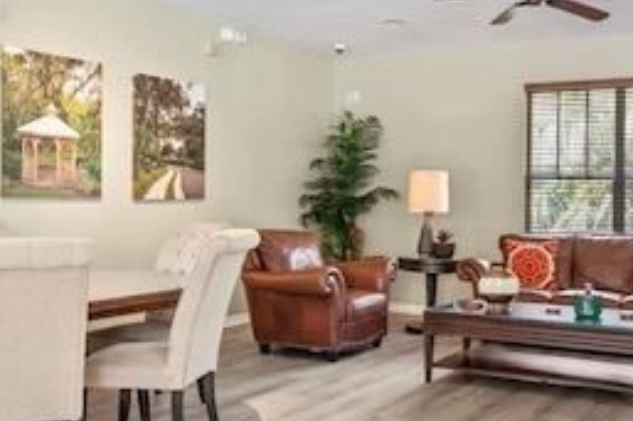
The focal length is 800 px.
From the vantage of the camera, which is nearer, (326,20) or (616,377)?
(616,377)

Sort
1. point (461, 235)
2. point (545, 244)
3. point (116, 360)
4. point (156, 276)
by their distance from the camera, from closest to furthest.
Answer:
point (116, 360) < point (156, 276) < point (545, 244) < point (461, 235)

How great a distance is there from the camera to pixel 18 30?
5.76m

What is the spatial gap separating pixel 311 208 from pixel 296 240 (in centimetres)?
184

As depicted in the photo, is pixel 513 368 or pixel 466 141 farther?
pixel 466 141

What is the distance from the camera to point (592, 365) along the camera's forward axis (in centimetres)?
521

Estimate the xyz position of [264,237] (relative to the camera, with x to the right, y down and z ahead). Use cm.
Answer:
(-39, 23, 643)

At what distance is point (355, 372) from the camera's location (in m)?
5.42

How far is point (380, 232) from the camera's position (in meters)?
8.74

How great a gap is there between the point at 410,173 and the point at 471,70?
3.99 ft

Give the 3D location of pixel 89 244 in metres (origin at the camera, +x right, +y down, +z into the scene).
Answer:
(-0.81, 0.14, 3.03)

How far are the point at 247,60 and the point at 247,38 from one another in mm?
196

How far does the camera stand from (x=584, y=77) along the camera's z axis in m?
7.42

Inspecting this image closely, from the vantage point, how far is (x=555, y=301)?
590cm

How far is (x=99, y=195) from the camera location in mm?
6274

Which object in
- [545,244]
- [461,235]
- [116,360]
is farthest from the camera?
[461,235]

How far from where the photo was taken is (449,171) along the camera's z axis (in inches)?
326

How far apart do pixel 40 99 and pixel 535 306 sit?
3717 millimetres

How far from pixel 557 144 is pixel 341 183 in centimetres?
222

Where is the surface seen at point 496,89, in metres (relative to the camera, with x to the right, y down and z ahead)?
(1.82, -1.19, 7.99)

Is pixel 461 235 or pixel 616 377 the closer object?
pixel 616 377

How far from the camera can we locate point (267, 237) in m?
6.42

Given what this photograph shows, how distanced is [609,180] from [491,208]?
48.6 inches
